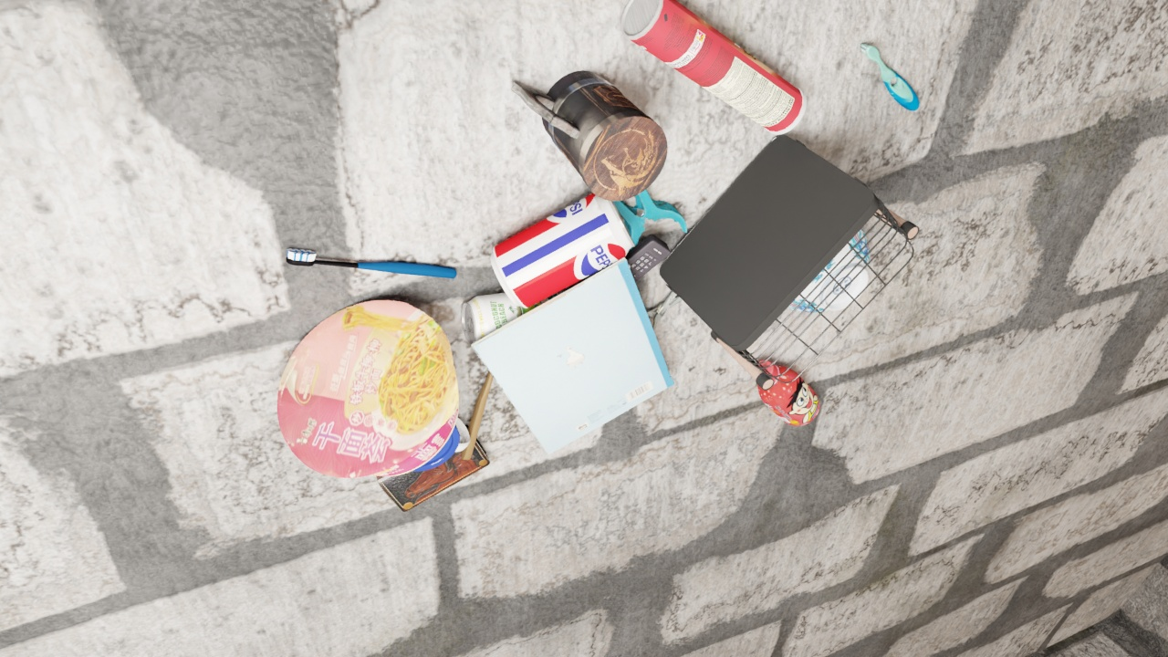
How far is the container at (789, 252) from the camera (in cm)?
91.8
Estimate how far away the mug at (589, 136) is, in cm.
74.6
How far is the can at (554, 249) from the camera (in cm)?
83.4
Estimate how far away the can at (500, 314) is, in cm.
88.6
